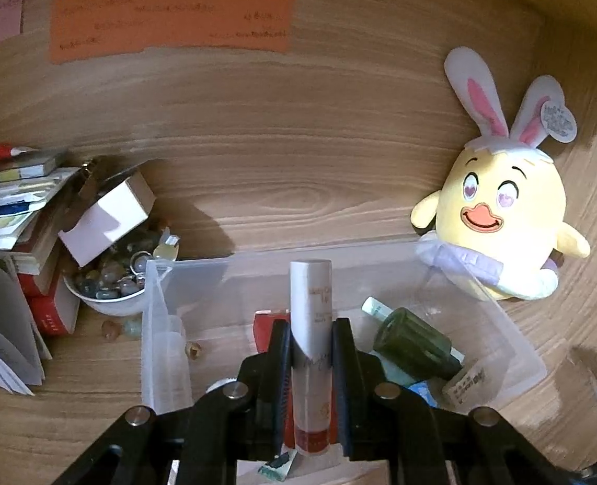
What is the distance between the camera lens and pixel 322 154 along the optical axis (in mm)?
314

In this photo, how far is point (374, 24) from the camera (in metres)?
0.241

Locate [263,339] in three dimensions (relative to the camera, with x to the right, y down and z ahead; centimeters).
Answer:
(-2.6, 7.1, 22.6)

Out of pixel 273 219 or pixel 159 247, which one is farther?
pixel 273 219

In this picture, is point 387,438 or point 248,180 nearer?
point 387,438

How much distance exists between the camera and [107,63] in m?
0.199

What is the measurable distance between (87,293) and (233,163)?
17.4 cm

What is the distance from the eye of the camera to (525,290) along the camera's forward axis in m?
0.246

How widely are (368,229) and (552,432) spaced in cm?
32.0

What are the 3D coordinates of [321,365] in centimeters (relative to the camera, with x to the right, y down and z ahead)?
(0.8, 4.5, 11.1)

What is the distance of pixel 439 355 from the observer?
0.738 ft

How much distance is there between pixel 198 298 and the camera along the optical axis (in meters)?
0.238

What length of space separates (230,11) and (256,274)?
214mm

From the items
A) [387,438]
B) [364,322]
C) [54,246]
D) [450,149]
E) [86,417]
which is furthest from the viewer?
[450,149]

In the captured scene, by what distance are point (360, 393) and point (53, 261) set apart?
0.248 metres

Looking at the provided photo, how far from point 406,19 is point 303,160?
180 millimetres

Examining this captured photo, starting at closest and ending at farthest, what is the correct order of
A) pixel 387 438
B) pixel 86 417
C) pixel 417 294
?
pixel 387 438 < pixel 86 417 < pixel 417 294

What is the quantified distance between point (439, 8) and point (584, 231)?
296 millimetres

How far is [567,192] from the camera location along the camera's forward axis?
10.99 inches

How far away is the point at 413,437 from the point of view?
2.32 inches

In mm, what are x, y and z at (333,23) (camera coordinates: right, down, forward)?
(29, -192, 233)

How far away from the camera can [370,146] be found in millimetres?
323

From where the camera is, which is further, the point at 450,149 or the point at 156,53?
the point at 450,149
